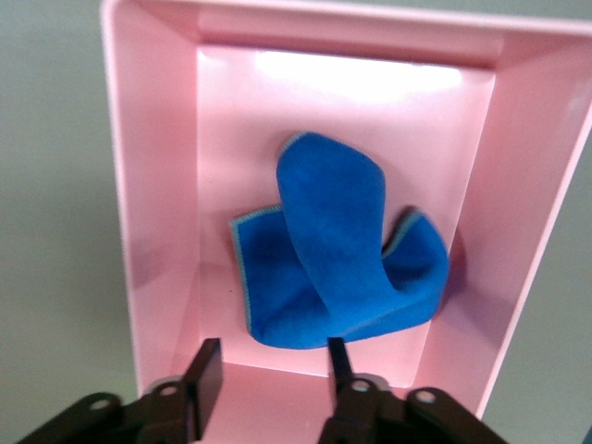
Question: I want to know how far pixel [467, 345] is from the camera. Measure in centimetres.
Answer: 25.9

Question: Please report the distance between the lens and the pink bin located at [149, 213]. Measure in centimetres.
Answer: 23.5

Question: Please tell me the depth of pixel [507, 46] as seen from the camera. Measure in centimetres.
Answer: 19.2

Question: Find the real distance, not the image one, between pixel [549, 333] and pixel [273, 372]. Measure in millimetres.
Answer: 263

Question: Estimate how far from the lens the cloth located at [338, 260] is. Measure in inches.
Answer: 9.7

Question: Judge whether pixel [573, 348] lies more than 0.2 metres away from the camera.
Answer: Yes

